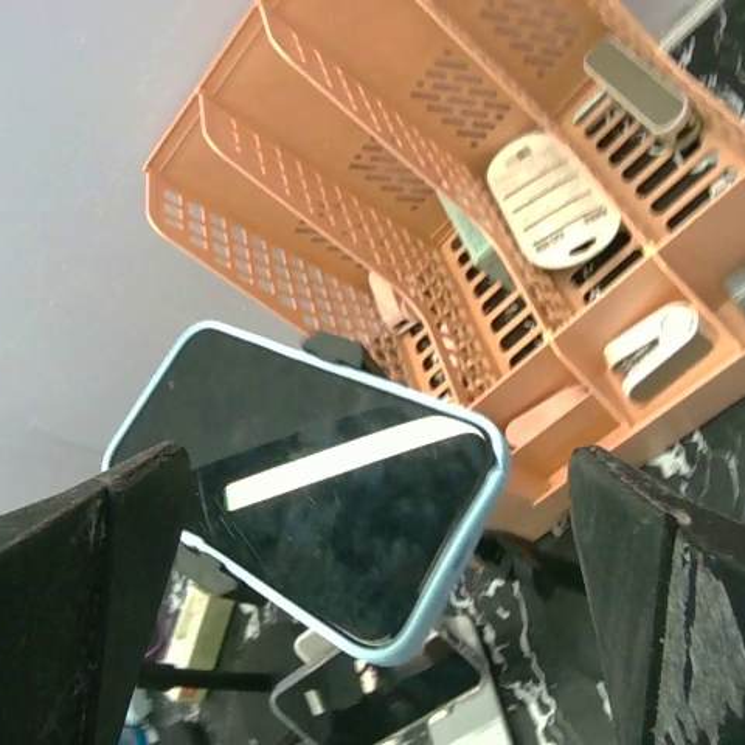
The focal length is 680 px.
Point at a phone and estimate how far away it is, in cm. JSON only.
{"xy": [353, 472], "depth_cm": 20.5}
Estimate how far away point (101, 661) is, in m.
0.105
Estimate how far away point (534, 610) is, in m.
0.471
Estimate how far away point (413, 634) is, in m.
0.175
